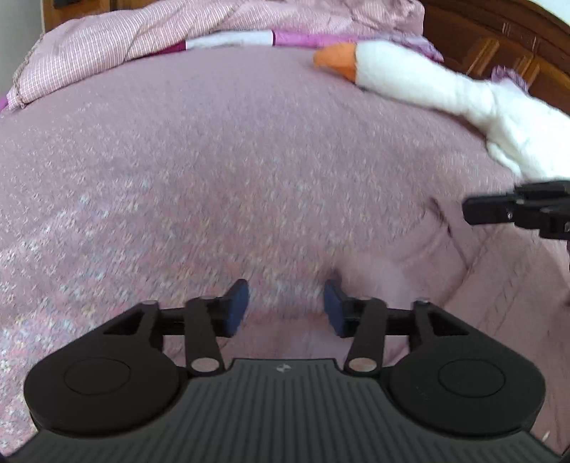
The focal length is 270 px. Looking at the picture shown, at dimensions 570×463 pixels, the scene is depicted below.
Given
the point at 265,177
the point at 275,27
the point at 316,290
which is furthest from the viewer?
the point at 275,27

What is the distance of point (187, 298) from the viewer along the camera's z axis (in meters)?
0.181

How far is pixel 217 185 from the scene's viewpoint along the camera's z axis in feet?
0.863

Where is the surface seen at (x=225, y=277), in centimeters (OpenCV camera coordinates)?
(-4.6, 4.1, 19.7)

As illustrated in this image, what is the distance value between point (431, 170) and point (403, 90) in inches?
9.45

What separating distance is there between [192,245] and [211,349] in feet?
0.517

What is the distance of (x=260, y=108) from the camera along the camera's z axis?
389 millimetres

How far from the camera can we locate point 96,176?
25.3 cm

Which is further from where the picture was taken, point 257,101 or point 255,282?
point 257,101

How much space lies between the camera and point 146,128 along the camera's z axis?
327 mm

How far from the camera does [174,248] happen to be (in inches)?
8.16

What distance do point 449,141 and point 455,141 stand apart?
0.077 ft

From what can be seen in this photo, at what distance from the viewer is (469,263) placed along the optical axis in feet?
0.752

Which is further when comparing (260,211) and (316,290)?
(260,211)

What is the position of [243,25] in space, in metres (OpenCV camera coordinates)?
(-0.138, -0.653, 0.693)

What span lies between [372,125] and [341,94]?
0.124 meters

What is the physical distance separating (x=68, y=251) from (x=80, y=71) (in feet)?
2.087

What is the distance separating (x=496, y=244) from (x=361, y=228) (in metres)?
0.185

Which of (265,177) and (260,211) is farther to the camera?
(265,177)

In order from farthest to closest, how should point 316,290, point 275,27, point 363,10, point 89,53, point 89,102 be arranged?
point 363,10 → point 275,27 → point 89,53 → point 89,102 → point 316,290

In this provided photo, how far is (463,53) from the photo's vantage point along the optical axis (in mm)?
983

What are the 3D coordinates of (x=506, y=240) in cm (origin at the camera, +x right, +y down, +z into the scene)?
(28.1, 2.2, 25.4)

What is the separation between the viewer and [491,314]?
0.189 m
